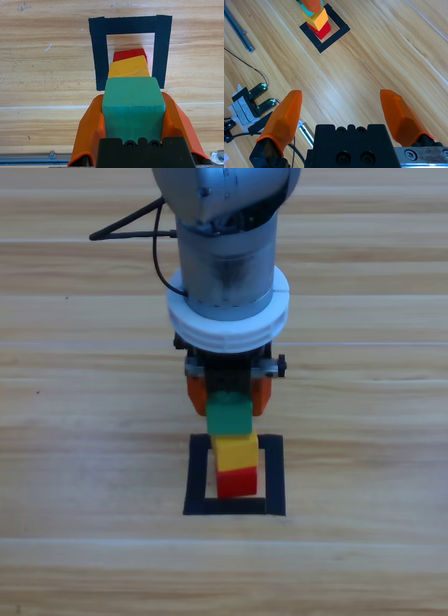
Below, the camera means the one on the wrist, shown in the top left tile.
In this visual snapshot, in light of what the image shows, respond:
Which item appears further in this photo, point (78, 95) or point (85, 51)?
point (78, 95)

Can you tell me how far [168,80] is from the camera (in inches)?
9.51

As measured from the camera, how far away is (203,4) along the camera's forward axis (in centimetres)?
19.3

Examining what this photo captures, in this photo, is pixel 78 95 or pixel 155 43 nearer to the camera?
pixel 155 43

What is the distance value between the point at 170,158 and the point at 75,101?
216 millimetres

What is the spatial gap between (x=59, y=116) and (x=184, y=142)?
24.4 centimetres

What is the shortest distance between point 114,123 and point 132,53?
0.120m

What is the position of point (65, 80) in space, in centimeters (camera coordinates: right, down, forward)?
(-6.8, -0.5, 25.1)

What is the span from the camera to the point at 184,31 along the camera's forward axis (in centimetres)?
20.9

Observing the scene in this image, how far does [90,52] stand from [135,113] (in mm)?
141

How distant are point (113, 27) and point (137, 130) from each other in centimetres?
14.2

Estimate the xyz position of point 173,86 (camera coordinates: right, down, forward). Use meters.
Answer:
(0.093, 0.004, 0.246)

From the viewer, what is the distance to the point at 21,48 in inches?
9.11

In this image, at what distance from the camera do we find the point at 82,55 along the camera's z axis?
0.758 ft

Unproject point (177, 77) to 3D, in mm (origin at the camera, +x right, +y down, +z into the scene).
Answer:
(96, -9, 239)

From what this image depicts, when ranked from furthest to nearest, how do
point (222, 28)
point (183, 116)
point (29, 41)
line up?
point (29, 41)
point (222, 28)
point (183, 116)

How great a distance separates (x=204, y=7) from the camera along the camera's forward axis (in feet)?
0.637

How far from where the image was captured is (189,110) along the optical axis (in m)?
0.265

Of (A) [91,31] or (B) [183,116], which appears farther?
(A) [91,31]

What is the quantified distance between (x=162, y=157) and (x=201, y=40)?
0.635 ft

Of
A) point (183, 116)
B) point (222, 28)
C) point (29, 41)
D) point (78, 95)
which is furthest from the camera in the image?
point (78, 95)

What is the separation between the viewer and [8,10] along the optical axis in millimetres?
210

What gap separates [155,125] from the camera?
0.113m
